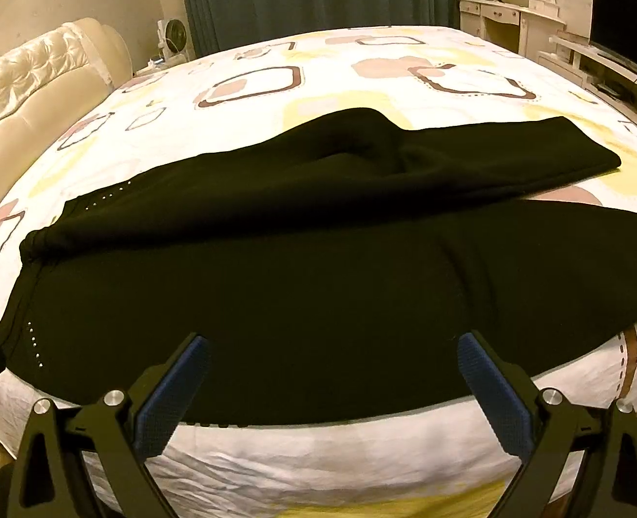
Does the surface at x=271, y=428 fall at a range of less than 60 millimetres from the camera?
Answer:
No.
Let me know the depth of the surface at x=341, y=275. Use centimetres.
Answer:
20.8 centimetres from the camera.
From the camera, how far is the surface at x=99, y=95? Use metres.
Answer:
I'd estimate 1.071 metres.
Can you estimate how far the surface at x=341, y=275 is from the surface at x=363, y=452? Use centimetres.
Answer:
The distance is about 11.8 centimetres.
